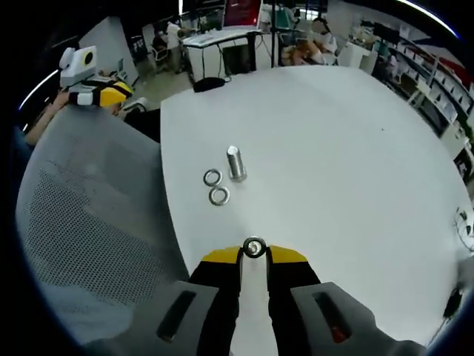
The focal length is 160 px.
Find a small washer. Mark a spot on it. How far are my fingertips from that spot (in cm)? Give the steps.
Where the fingertips would meet: pixel (261, 242), depth ≈ 12.8 cm
Small washer: pixel (219, 203), depth ≈ 25.3 cm
Forward = object depth - fingertip depth = 25.3 - 12.8 = 12.5 cm
Right of the fingertips ≈ -5.8 cm
Down from the fingertips ≈ -1.5 cm
Straight-line distance = sqrt(forward^2 + right^2 + down^2) = sqrt(12.5^2 + (-5.8)^2 + (-1.5)^2) = 13.9 cm
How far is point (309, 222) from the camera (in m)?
0.228
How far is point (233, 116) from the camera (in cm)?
37.3
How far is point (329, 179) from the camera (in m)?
0.265
